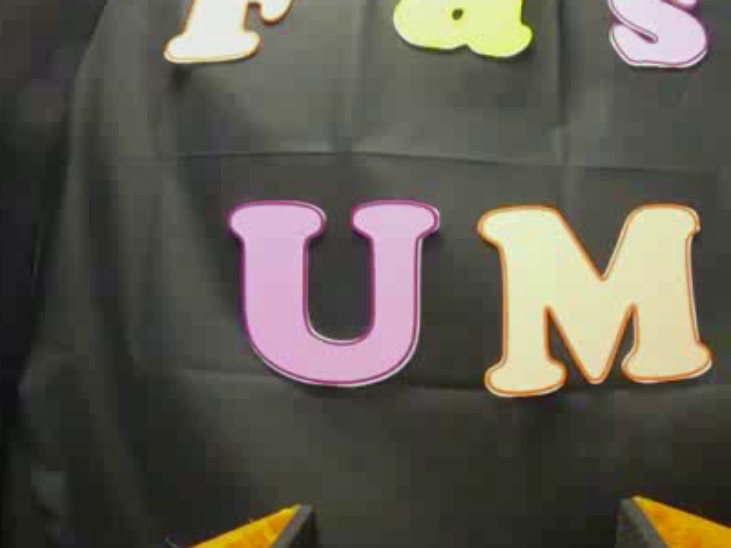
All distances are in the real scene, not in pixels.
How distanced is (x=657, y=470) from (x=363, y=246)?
556 millimetres

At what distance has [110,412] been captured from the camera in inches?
32.70

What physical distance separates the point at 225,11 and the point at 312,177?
405mm

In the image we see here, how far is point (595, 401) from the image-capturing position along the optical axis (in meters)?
0.73

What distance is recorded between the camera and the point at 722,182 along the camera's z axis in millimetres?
741

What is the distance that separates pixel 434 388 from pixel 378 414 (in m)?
0.09

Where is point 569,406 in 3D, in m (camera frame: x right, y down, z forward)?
(0.270, 0.210, 0.731)

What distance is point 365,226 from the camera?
79.7 centimetres

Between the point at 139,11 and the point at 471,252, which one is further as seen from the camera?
the point at 139,11

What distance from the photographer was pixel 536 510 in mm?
728

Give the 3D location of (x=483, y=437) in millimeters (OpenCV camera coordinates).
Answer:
(153, 255, 744)

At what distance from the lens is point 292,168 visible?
0.83m

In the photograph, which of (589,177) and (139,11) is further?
(139,11)

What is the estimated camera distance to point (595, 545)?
0.71 meters

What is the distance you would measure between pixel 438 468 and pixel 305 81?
0.68m

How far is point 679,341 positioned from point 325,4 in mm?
827

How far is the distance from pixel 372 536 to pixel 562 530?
270mm

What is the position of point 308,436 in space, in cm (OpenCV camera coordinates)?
(-8.5, 25.6, 77.9)

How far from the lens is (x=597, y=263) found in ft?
2.46

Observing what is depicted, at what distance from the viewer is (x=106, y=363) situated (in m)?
0.84

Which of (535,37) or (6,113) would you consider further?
(535,37)
